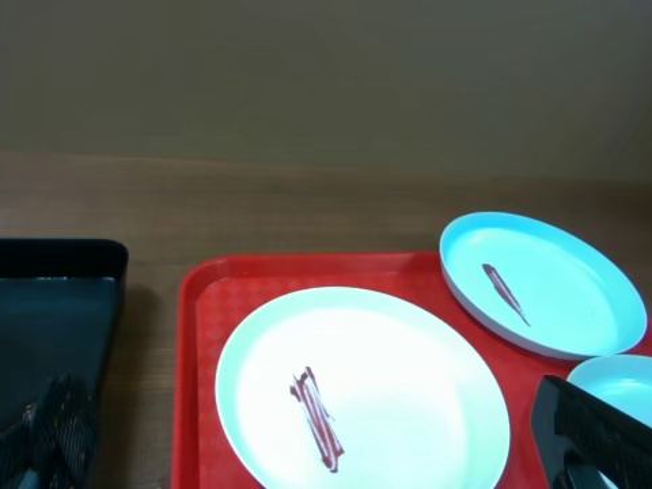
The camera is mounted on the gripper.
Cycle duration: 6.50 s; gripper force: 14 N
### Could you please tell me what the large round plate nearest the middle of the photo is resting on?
The large round plate is on a red tray.

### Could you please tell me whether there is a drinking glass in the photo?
No, there isn't.

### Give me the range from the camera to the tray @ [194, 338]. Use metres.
The depth is 0.317 meters.

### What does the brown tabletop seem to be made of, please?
Wood, or a wood-look material

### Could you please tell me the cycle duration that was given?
6.50 s

